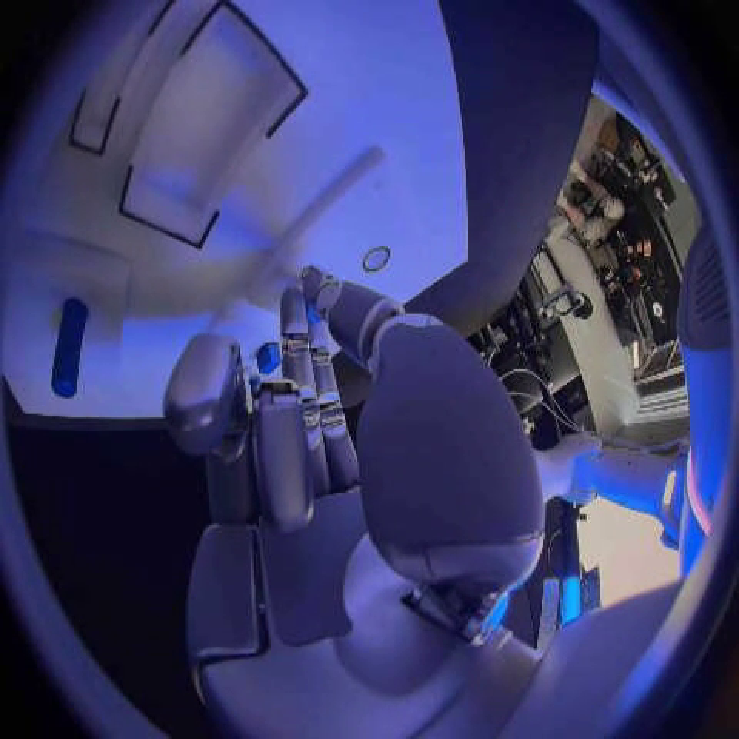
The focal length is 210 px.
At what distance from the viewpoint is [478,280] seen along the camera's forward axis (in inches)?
10.82

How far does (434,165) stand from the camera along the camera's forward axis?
0.329 ft

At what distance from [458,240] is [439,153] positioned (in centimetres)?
9.3

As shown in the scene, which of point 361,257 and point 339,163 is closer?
point 339,163

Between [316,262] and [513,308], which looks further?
[513,308]

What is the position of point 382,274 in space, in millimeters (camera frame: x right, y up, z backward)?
(15, 64, -170)

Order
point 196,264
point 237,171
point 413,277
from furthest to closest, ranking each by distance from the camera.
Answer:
point 413,277 > point 196,264 > point 237,171

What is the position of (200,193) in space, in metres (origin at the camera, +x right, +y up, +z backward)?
(-0.073, 0.062, -0.062)

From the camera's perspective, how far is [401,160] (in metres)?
0.092

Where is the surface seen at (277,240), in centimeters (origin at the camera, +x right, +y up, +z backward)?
(-5.0, 5.9, -10.5)

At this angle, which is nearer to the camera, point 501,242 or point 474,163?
point 474,163

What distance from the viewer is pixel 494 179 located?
0.124 m

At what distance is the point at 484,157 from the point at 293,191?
5.23 inches

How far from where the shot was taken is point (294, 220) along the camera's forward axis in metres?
0.100

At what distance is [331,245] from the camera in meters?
0.121

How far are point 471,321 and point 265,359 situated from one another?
441 mm

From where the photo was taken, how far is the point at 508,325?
526mm

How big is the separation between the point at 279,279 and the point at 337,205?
0.180 ft

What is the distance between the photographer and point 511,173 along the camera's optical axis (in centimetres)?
12.1

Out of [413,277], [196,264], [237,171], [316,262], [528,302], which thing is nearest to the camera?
[237,171]

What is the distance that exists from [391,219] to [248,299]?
10.8 centimetres

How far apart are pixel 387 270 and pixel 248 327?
0.121m

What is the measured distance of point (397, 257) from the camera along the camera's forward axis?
6.35 inches
